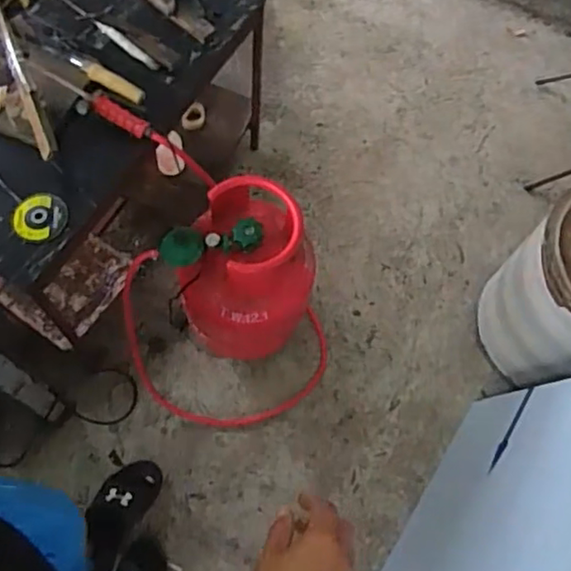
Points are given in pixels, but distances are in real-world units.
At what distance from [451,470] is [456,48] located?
136.2 centimetres

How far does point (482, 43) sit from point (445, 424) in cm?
128.7

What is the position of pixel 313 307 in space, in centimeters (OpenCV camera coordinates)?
(7.3, 5.7, 165.7)

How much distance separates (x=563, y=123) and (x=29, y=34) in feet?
5.258

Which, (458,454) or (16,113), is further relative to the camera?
(458,454)

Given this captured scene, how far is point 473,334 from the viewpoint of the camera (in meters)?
1.691

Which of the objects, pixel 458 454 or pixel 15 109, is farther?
pixel 458 454

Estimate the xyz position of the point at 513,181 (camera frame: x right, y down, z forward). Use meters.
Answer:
(0.689, -0.317, 1.898)

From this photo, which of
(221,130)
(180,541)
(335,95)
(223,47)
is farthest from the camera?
(335,95)

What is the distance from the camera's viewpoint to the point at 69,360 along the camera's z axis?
1550mm

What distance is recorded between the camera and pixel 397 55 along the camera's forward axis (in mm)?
2062

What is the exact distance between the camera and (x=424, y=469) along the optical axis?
1.547m

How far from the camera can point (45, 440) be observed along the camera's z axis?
1.515m

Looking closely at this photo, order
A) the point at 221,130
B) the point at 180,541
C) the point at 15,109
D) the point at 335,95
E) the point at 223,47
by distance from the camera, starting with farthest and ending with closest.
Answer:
the point at 335,95
the point at 221,130
the point at 180,541
the point at 223,47
the point at 15,109

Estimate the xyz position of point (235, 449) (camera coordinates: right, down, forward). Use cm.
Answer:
(-12.5, 40.6, 157.4)

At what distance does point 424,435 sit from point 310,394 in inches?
11.70

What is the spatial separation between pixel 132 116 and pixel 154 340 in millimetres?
684

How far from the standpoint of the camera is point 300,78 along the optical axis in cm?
196.5

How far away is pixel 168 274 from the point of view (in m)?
1.655

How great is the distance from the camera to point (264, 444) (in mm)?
1572

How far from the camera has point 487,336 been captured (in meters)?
1.627

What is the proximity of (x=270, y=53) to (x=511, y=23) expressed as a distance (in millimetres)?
844

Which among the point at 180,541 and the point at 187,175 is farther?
the point at 187,175
